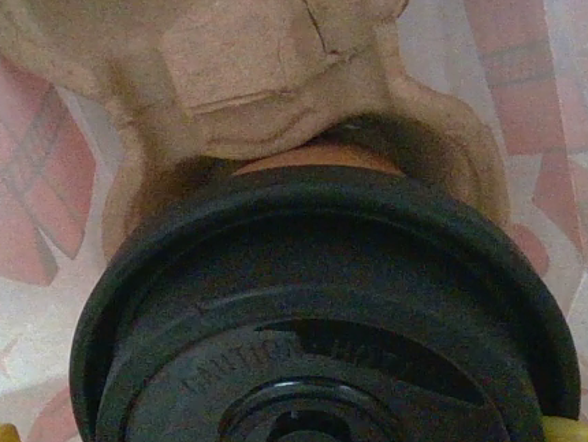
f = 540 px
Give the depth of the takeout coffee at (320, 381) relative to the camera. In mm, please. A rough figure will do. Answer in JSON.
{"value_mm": 70}
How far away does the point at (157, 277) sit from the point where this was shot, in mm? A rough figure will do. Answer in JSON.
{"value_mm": 84}
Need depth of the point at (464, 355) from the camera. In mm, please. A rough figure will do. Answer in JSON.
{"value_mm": 69}
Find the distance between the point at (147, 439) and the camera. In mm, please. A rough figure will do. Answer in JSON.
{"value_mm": 79}
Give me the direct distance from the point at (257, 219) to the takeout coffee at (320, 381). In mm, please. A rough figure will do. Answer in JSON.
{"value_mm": 26}
